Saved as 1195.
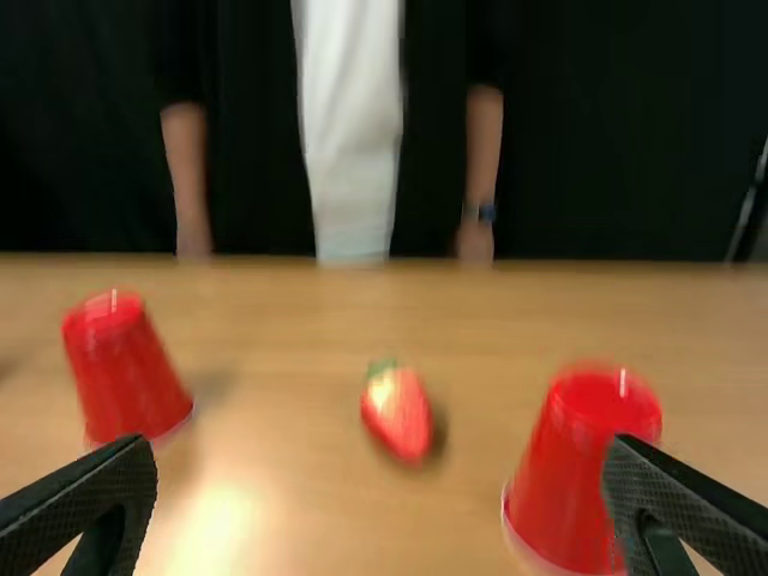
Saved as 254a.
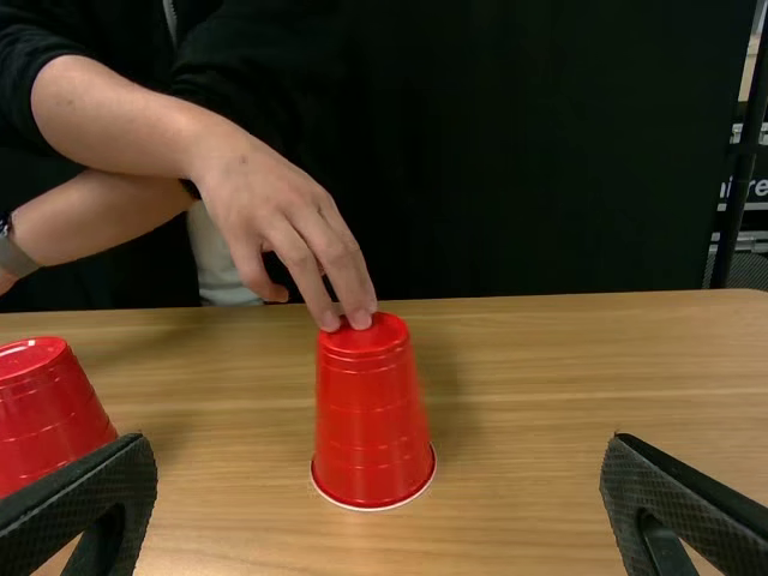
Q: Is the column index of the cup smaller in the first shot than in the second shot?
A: yes
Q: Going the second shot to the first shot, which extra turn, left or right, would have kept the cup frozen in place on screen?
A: left
